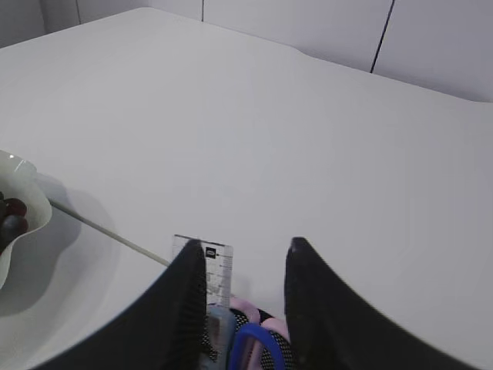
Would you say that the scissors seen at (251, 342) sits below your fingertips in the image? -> yes
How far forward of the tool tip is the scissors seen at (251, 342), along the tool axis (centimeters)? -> about 3.0 centimeters
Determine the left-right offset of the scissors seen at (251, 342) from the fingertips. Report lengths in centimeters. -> 0.4 centimeters to the right
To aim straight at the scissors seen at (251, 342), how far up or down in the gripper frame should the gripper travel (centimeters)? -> 7.5 centimeters down
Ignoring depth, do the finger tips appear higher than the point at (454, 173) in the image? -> no
